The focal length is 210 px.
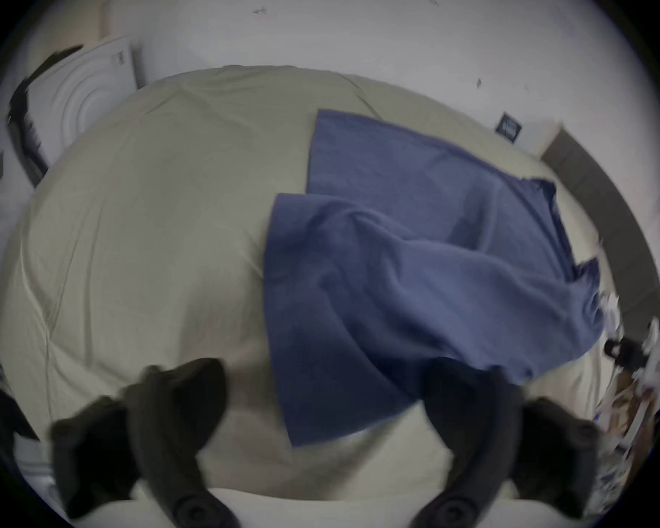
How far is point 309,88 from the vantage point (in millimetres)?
273

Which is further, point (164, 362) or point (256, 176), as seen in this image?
point (256, 176)

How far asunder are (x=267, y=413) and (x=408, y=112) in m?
0.413

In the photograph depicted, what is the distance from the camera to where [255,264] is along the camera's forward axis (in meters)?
0.119

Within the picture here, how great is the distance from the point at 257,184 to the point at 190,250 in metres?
0.071

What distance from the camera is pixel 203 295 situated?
10.6 centimetres

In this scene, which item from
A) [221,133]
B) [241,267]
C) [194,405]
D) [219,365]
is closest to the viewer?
[194,405]

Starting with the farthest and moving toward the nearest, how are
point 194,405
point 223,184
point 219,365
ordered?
point 223,184
point 219,365
point 194,405

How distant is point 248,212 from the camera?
135 millimetres

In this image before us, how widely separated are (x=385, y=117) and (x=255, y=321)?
0.301m

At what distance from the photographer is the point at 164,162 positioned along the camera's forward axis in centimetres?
15.4

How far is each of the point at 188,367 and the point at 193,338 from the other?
0.066 feet

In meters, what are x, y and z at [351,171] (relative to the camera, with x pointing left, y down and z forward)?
(-0.019, -0.081, 0.169)

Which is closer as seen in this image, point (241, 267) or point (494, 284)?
point (241, 267)

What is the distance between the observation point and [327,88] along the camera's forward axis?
28.3cm

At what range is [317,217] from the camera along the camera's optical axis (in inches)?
5.33

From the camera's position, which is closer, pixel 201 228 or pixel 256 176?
pixel 201 228

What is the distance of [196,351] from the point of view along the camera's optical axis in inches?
3.60

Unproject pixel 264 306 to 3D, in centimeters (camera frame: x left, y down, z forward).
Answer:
(3.5, 2.3, 10.8)

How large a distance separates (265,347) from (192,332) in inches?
1.70

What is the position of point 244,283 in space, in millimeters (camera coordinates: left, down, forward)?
(49, 11, 113)

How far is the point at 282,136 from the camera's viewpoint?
18.4cm

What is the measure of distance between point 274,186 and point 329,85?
313mm
